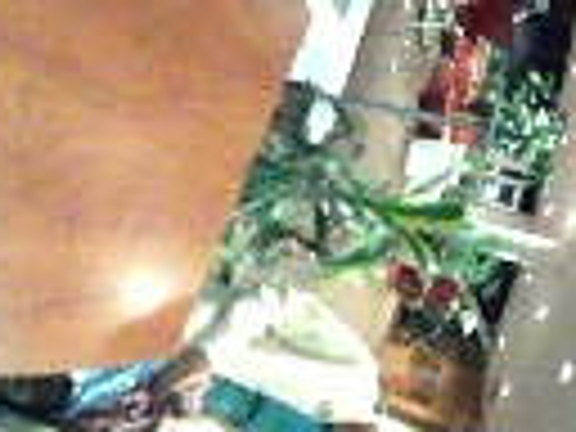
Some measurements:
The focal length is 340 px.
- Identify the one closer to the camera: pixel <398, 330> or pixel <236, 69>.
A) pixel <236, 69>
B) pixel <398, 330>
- A
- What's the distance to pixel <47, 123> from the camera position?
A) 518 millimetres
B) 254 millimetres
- B
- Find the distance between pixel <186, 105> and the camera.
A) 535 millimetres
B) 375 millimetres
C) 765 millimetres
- B
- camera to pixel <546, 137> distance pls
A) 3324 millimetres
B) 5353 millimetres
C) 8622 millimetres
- A
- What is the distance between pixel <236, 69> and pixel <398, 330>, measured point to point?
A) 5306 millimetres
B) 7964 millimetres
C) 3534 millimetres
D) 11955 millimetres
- B
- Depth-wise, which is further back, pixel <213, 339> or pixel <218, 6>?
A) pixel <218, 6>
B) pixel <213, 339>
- B
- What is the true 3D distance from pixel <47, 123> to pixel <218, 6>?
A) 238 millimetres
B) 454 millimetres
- A
